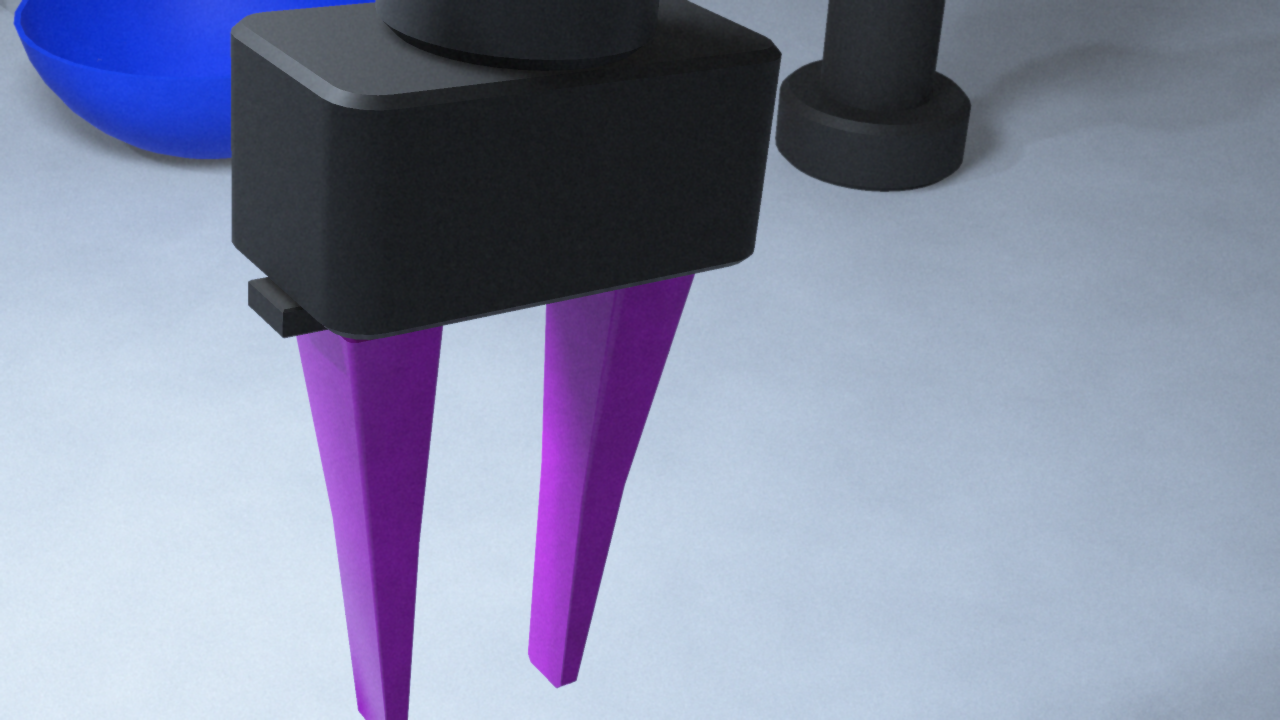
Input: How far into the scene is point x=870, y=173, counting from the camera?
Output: 84.0 centimeters
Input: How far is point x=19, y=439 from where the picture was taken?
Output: 63.9 centimeters
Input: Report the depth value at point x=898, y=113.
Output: 84.3 centimeters
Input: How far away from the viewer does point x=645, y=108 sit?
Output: 32.8 centimeters
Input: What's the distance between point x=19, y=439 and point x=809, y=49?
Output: 52.8 centimeters
